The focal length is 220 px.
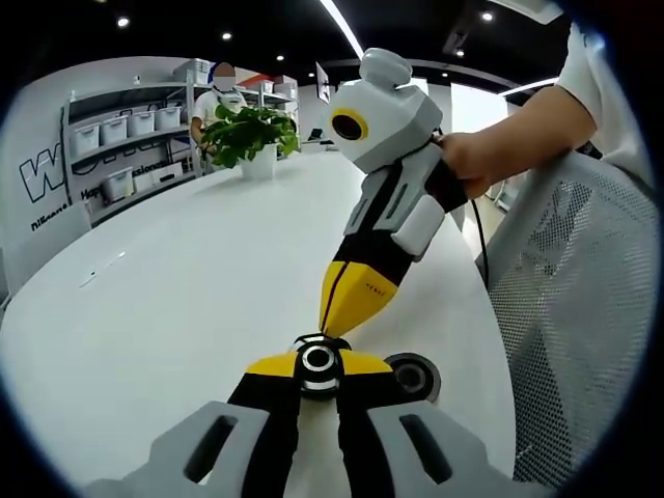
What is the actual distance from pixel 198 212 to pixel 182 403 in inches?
18.23

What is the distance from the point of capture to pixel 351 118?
125mm

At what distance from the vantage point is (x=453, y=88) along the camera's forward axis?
11.878 feet

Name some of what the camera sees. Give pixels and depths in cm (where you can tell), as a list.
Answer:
- metal wheel [319,361]: 12.8 cm
- thin black rubber ring [308,338]

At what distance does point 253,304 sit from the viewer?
0.192 m

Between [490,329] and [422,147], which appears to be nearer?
[422,147]

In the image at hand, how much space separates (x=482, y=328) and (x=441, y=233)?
0.189 m

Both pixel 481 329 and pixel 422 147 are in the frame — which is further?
pixel 481 329

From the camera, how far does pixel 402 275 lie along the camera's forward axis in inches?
4.64

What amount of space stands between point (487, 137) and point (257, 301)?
25.8 centimetres

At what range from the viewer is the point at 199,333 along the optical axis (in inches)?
6.21

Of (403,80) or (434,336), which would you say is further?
(434,336)

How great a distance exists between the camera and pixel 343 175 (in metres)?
0.714

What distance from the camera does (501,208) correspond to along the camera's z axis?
111.03 inches

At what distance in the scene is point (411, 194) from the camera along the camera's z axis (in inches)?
4.47

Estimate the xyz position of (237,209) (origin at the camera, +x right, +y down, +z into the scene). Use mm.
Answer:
(-201, -98, 452)

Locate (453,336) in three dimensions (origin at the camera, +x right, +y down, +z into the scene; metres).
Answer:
(0.103, 0.068, 0.148)

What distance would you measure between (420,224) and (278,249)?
20.8cm
